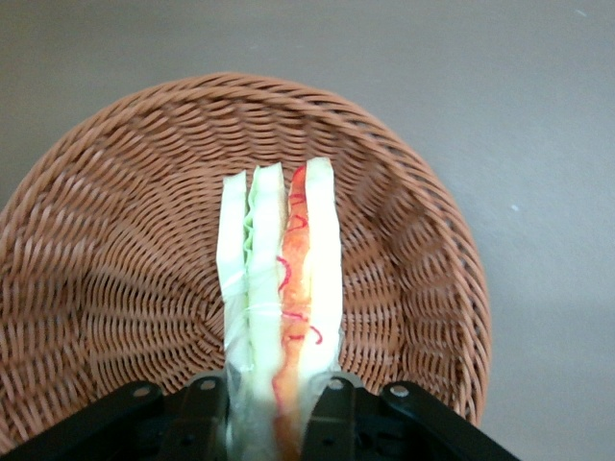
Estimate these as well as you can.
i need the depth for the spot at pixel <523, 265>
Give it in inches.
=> 9.9 inches
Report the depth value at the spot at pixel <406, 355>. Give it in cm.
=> 23.6 centimetres
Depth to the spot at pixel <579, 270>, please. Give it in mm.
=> 250 millimetres
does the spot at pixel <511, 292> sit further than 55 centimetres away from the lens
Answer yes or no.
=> no
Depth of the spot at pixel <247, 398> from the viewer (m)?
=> 0.108 metres
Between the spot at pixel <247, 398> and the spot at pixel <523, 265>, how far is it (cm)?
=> 21.9 centimetres
